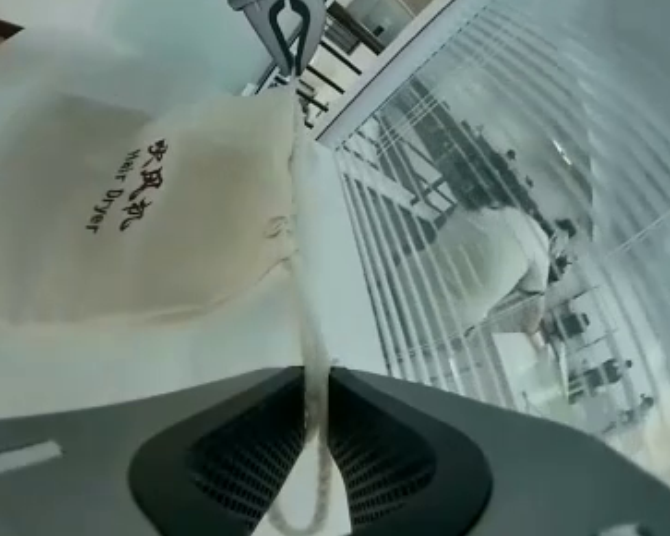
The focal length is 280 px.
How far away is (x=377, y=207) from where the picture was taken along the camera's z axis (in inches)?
18.14

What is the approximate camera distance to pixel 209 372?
0.21m

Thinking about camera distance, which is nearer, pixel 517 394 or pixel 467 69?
pixel 517 394

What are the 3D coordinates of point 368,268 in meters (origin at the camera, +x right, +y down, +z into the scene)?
(0.052, 0.002, 0.433)

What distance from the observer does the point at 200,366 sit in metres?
0.21

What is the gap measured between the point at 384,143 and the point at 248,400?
503 millimetres

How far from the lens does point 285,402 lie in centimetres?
9.2

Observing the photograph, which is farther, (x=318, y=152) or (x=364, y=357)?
(x=318, y=152)

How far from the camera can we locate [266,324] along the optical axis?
26.8 centimetres

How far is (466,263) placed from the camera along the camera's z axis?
0.34 m

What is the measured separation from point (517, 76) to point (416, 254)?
30.6cm

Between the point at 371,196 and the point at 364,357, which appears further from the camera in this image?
the point at 371,196

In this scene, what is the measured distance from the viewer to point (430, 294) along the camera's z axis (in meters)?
0.37

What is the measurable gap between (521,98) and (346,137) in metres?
0.37

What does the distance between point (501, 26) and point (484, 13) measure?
0.195ft

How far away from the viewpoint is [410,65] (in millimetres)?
463

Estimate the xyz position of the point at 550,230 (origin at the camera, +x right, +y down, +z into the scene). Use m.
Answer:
(0.246, -0.038, 0.272)

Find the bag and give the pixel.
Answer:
(128, 206)
